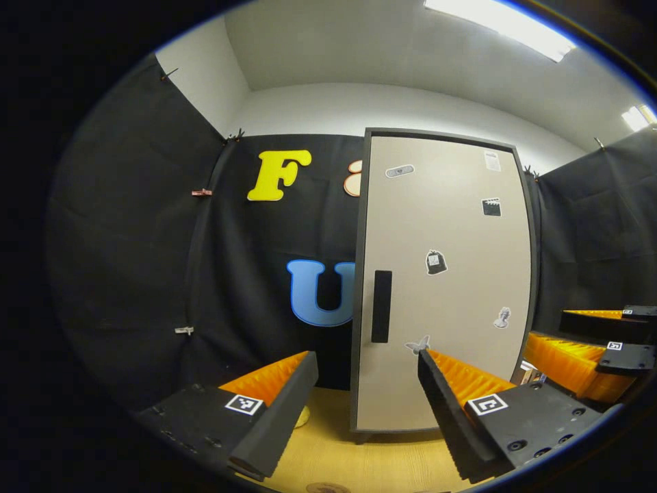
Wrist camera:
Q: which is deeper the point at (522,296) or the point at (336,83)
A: the point at (336,83)
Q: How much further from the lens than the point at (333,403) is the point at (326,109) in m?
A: roughly 0.51 m
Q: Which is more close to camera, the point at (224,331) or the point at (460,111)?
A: the point at (224,331)
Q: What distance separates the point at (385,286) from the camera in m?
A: roughly 0.35 m
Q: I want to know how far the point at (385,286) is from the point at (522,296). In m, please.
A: roughly 0.29 m
